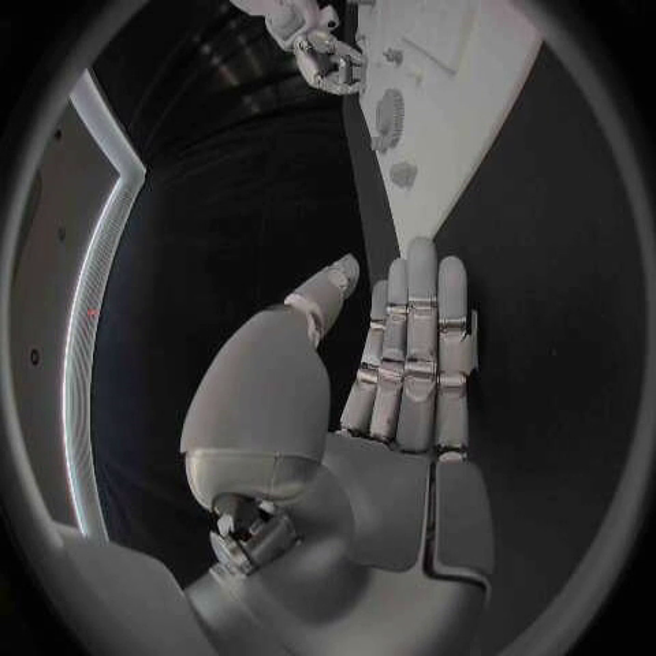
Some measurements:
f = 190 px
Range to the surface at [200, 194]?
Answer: 100 centimetres
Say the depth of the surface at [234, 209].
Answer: 93 centimetres
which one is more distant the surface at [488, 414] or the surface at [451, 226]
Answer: the surface at [451, 226]
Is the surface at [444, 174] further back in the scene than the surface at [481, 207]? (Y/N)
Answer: Y
